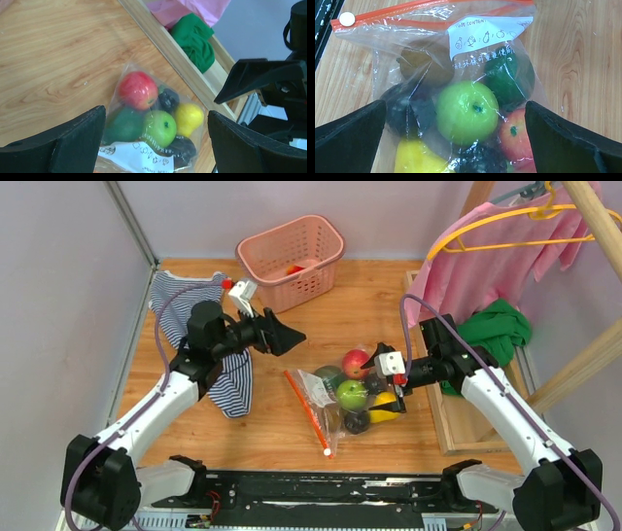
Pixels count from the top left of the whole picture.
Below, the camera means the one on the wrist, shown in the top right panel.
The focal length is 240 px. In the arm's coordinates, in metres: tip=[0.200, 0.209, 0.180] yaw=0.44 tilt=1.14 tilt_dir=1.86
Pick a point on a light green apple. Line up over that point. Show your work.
Light green apple: at (466, 112)
Going straight down, the gripper lands at: (425, 119)
Gap right in the picture ≈ 0.042 m
Gap up in the picture ≈ 0.007 m
Picture right, in the arm's axes = (cos(yaw), sin(yaw)) = (cos(0.44), sin(0.44)) = (0.905, 0.426)
Picture up, in the arm's axes = (-sin(yaw), cos(yaw)) = (-0.426, 0.905)
Move = gap right × picture right + gap up × picture up = 0.042 × (0.905, 0.426) + 0.007 × (-0.426, 0.905) = (0.035, 0.024) m
New position = tip + move = (0.200, 0.209) + (0.035, 0.024) = (0.235, 0.233) m
Distance to move = √(0.035² + 0.024²) = 0.042 m
Lined up already (within 0.02 m)? 0.042 ≥ 0.02, so no
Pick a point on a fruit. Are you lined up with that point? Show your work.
Fruit: at (456, 106)
Going straight down, the gripper lands at: (425, 119)
Gap right in the picture ≈ 0.031 m
Gap up in the picture ≈ 0.013 m
Picture right, in the arm's axes = (cos(yaw), sin(yaw)) = (cos(0.44), sin(0.44)) = (0.905, 0.426)
Picture up, in the arm's axes = (-sin(yaw), cos(yaw)) = (-0.426, 0.905)
Move = gap right × picture right + gap up × picture up = 0.031 × (0.905, 0.426) + 0.013 × (-0.426, 0.905) = (0.023, 0.025) m
New position = tip + move = (0.200, 0.209) + (0.023, 0.025) = (0.223, 0.234) m
Distance to move = √(0.023² + 0.025²) = 0.034 m
Lined up (within 0.02 m)? 0.034 ≥ 0.02, so no
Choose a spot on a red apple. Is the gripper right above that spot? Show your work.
Red apple: at (518, 135)
Going straight down, the gripper lands at: (425, 119)
Gap right in the picture ≈ 0.107 m
Gap up in the picture ≈ -0.017 m
Picture right, in the arm's axes = (cos(yaw), sin(yaw)) = (cos(0.44), sin(0.44)) = (0.905, 0.426)
Picture up, in the arm's axes = (-sin(yaw), cos(yaw)) = (-0.426, 0.905)
Move = gap right × picture right + gap up × picture up = 0.107 × (0.905, 0.426) + (-0.017) × (-0.426, 0.905) = (0.104, 0.030) m
New position = tip + move = (0.200, 0.209) + (0.104, 0.030) = (0.304, 0.239) m
Distance to move = √(0.104² + 0.030²) = 0.108 m
Lined up (within 0.02 m)? 0.108 ≥ 0.02, so no
